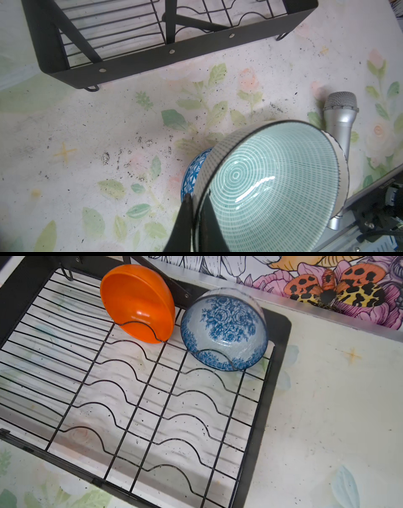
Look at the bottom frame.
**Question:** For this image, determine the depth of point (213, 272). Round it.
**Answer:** 46 centimeters.

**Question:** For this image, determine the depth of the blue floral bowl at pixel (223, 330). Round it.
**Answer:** 35 centimeters.

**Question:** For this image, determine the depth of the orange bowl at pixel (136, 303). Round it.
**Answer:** 33 centimeters.

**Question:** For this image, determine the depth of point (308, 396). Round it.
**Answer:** 36 centimeters.

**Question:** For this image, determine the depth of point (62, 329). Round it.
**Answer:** 35 centimeters.

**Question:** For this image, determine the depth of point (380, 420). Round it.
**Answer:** 36 centimeters.

